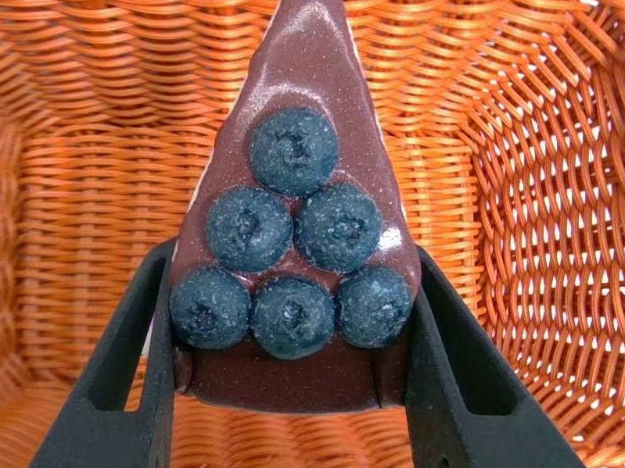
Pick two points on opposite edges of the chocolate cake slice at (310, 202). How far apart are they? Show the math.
True size ≈ 3.7 cm
Endpoints: (192, 202), (400, 202)
Size in pixels = 400 - 192 = 208 px
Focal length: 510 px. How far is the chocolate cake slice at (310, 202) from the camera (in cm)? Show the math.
Depth = focal length × true size / size in pixels = 510 × 3.7 / 208 = 9.1 cm
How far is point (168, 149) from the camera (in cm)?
24.5
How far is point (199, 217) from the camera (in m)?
0.092
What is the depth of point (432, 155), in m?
0.255
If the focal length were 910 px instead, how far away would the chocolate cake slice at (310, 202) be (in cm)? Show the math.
Depth = focal length × true size / size in pixels = 910 × 3.7 / 208 = 16.2 cm
